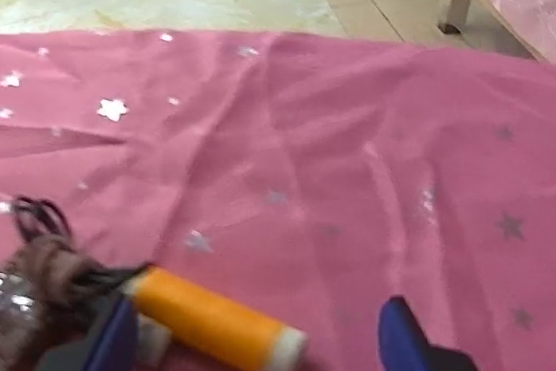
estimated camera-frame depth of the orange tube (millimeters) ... 132
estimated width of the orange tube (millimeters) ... 18
